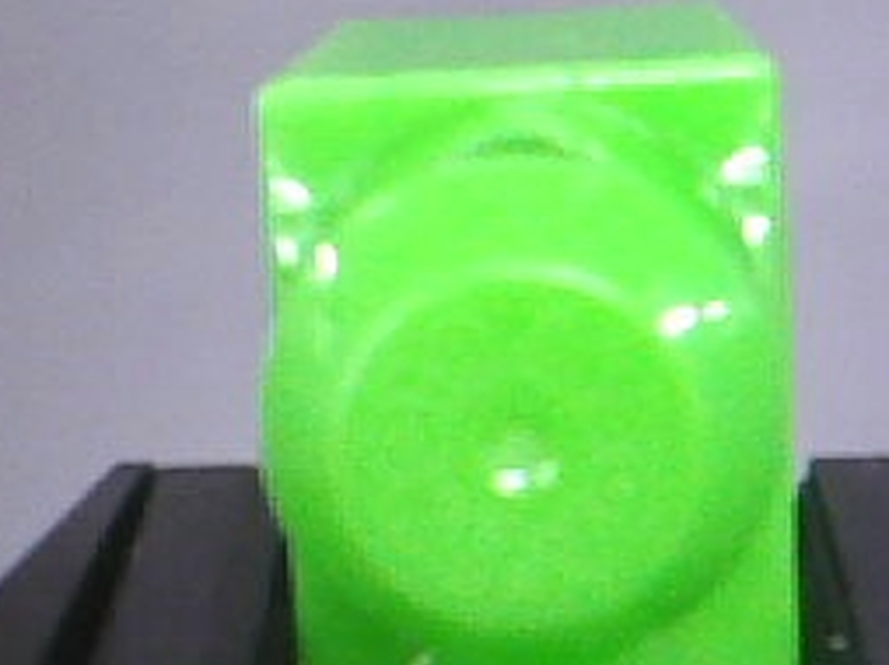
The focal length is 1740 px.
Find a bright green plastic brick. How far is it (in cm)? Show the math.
Position in the image: (530, 362)
Edge pixels: (283, 514), (790, 500)
Span in the image = √((790 - 283)² + (514 - 500)²) = 507 px
Physical span ≈ 3.0 cm
Depth = focal length × physical span / span in the image = 1740 × 3.0 / 507 = 10.3 cm
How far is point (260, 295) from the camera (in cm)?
148.1
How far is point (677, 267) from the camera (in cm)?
9.8
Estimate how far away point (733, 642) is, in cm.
10.3
